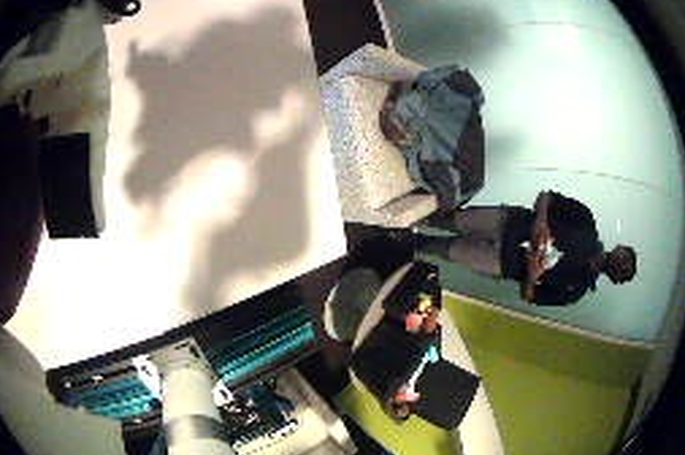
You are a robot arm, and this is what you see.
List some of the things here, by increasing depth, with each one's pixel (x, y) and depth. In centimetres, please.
- black box: [448, 391], 67.0 cm
- black box: [388, 356], 80.0 cm
- white armchair: [374, 182], 89.7 cm
- blue denim jacket: [434, 117], 92.3 cm
- black box: [421, 280], 99.3 cm

